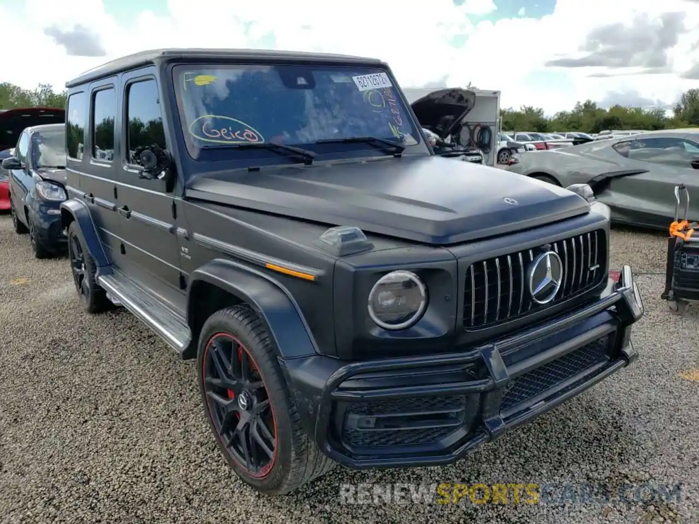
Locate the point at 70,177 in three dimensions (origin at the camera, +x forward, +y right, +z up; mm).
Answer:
(5270, -2539, 768)

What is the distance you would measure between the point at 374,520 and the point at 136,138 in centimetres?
262

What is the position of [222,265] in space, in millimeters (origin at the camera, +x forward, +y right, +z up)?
(2654, -582, -14)

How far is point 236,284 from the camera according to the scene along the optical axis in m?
2.42

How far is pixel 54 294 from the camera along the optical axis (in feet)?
19.3

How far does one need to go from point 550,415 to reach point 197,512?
75.7 inches

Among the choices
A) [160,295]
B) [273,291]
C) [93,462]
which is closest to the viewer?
[273,291]

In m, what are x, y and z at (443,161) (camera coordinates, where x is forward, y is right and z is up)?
(3.42, 0.55, 0.59)

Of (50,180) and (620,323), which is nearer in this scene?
(620,323)

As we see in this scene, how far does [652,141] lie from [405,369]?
6.97 metres

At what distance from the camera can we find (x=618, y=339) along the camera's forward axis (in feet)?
8.87

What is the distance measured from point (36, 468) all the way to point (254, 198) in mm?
1741

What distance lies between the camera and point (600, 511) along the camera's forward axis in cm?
246

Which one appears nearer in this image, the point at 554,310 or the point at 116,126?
the point at 554,310

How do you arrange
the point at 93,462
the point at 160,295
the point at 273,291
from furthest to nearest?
the point at 160,295, the point at 93,462, the point at 273,291

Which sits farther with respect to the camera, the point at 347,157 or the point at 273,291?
the point at 347,157

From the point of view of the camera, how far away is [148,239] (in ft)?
11.9

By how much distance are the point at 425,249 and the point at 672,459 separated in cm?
174

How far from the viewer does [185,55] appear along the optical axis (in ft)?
10.4

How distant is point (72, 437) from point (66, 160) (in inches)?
121

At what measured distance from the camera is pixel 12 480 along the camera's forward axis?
9.16 ft

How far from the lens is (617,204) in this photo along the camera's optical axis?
7559 millimetres

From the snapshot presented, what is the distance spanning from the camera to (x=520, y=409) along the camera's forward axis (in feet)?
7.50
